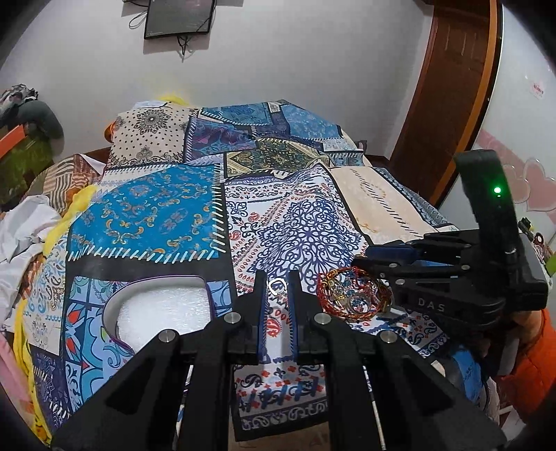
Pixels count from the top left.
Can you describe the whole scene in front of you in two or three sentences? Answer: I see a room with a wide surface covered in patterned fabric, mostly in blues and whites. A pale round container and a reddish one holding small shiny bits rest on it. Black gripper parts show at the bottom and right, and someone's hand is at the right edge.
Camera distance of the point at (163, 305) in millimeters? Answer: 152
Give me the range from the camera to the surface at (442, 315). Measure in millimeters. Answer: 93
How far is the patchwork bedspread at (149, 212) from me, looking through this camera in millimeters? Answer: 249
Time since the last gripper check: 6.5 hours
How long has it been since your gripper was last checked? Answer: 6.5 hours
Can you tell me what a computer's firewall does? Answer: A firewall filters network traffic, blocking connections that its rules don't allow.
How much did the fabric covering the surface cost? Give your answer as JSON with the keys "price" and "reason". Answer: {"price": null, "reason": "I can't tell what the fabric cost from a photo."}
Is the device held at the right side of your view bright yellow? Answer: No, that device is black.
